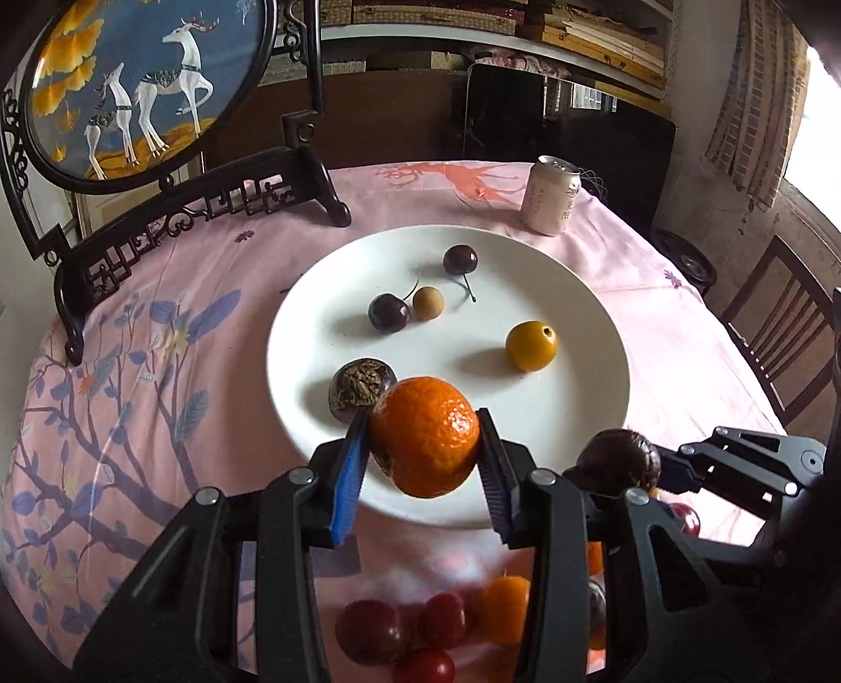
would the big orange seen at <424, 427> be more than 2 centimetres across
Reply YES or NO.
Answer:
YES
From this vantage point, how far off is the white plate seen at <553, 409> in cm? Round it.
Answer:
About 21 centimetres from the camera.
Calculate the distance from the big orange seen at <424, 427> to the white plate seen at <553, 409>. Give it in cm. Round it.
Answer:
That's roughly 15 centimetres.
